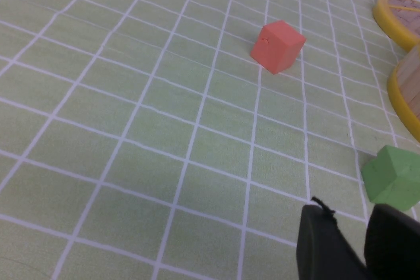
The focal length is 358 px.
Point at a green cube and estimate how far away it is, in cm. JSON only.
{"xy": [397, 178], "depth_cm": 28.1}
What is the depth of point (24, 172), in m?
0.223
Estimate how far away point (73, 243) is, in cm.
20.3
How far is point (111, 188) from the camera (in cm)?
23.4
